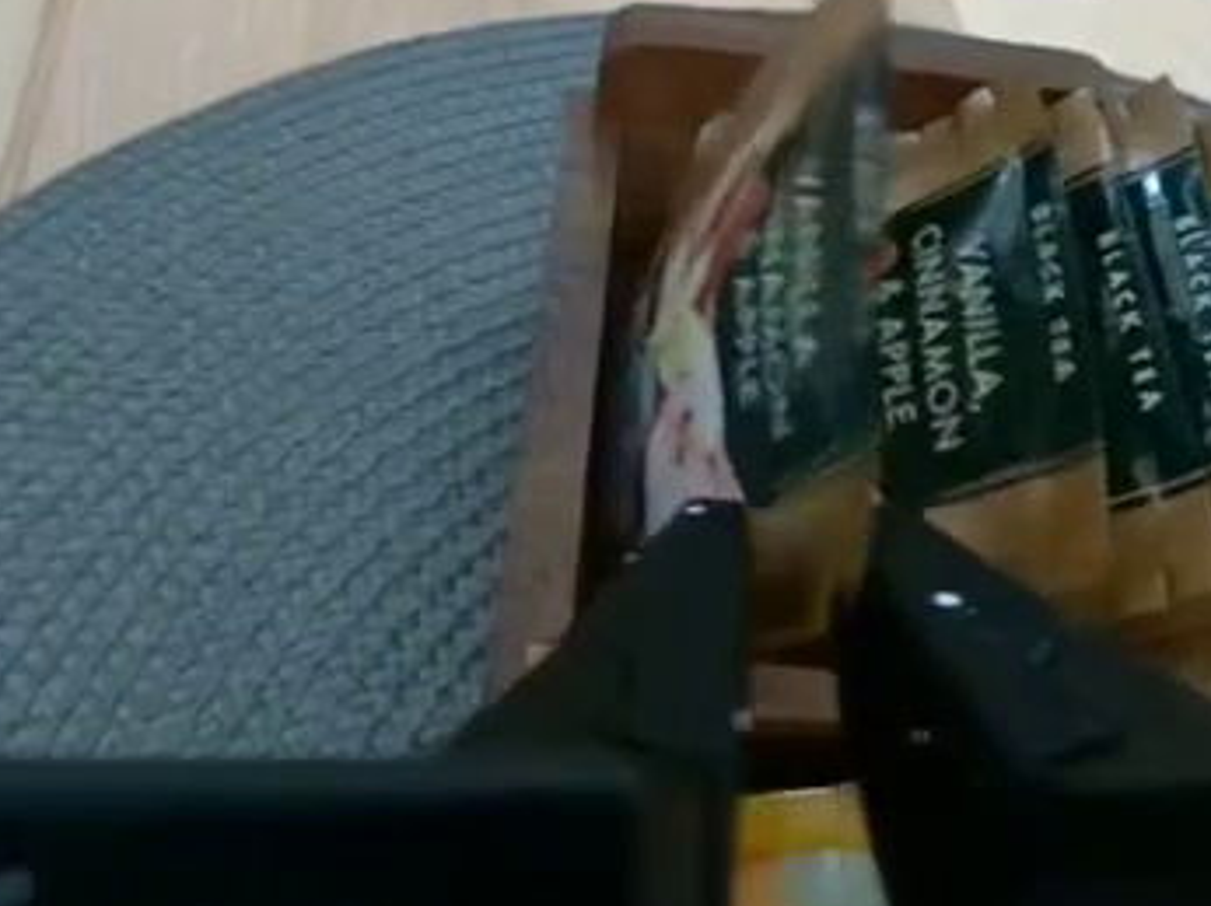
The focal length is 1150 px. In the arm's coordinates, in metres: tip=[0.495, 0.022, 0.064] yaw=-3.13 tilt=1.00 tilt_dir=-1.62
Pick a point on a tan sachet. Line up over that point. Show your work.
Tan sachet: at (771, 295)
Where the gripper would land: (788, 531)
Offset right in the image ≈ -0.004 m
Offset up in the image ≈ 0.013 m
Image right, in the arm's axes = (cos(yaw), sin(yaw)) = (cos(-3.13), sin(-3.13)) = (-1.000, -0.012)
Image up, in the arm's axes = (-sin(yaw), cos(yaw)) = (0.012, -1.000)
Move = offset right × image right + offset up × image up = -0.004 × (-1.000, -0.012) + 0.013 × (0.012, -1.000) = (0.004, -0.013) m
Goal = tip + move = (0.495, 0.022) + (0.004, -0.013) = (0.499, 0.009) m
Distance to move = √(0.004² + (-0.013)²) = 0.014 m
Already lined up (within 0.02 m)? 0.014 < 0.02, so yes
